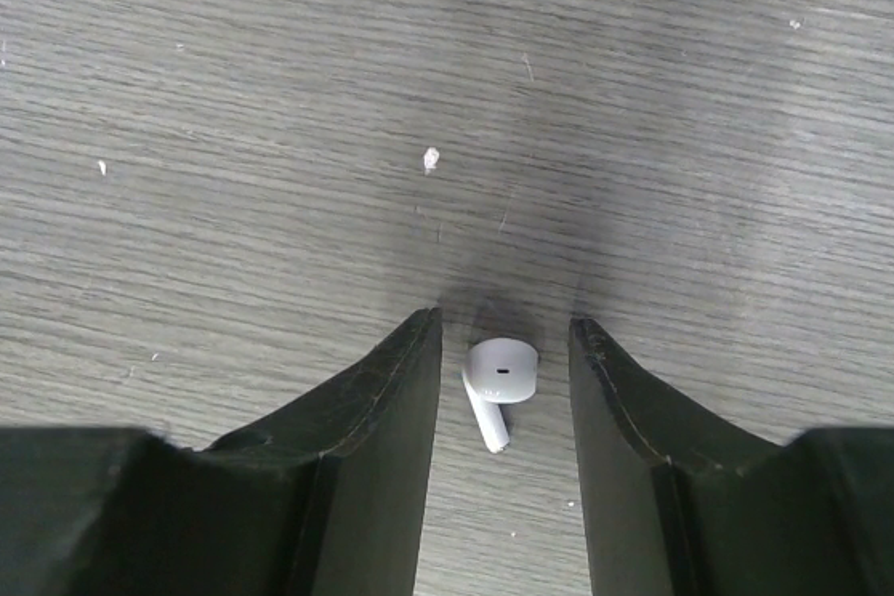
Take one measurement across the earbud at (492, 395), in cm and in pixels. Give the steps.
Actual size ≈ 1.5 cm
Opposite edges: (468, 395), (531, 395)
Size in pixels = 531 - 468 = 63 px
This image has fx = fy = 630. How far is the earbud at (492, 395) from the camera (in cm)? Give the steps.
Distance from the camera = focal length * actual size / size in pixels = 630 * 1.5 / 63 = 15.0 cm
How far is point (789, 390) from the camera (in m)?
0.15
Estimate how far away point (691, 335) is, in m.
0.15
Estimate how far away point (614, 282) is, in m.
0.15
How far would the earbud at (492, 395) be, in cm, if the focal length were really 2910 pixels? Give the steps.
Distance from the camera = focal length * actual size / size in pixels = 2910 * 1.5 / 63 = 69.3 cm
